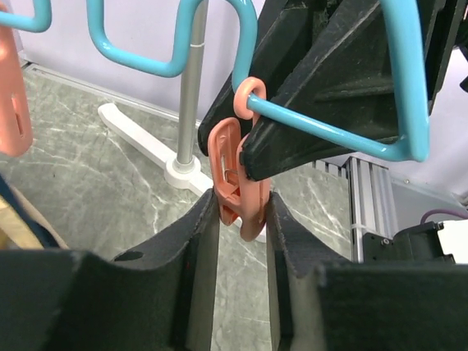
Q: Say how far the tool tip is from the orange clip at (241, 196). Report lengths in mm.
A: 24 millimeters.
